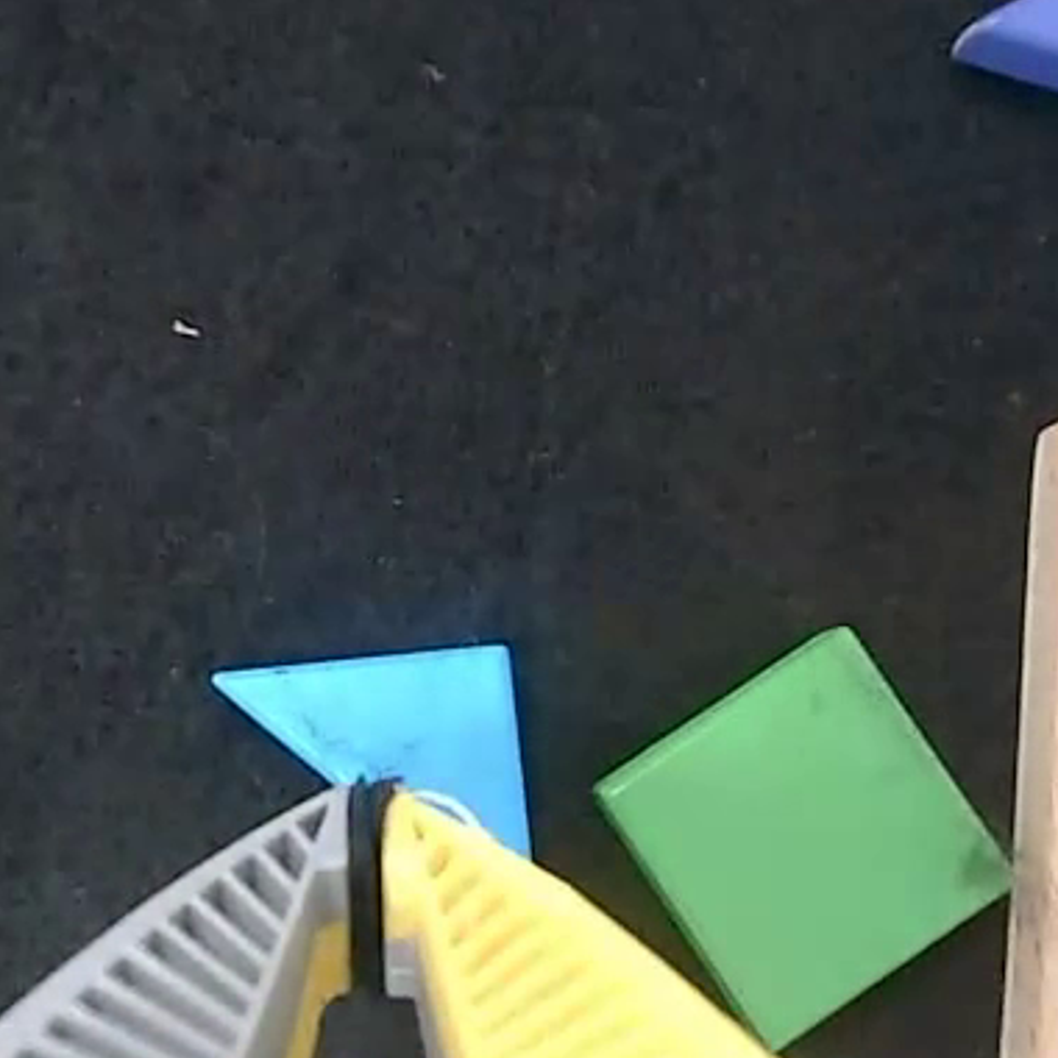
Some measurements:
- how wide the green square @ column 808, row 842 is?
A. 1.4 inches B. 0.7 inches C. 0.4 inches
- A.
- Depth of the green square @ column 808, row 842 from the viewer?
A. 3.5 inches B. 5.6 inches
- B.
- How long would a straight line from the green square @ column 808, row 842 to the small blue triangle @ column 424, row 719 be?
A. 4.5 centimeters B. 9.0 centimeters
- A.
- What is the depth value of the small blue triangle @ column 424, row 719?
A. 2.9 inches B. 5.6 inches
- B.
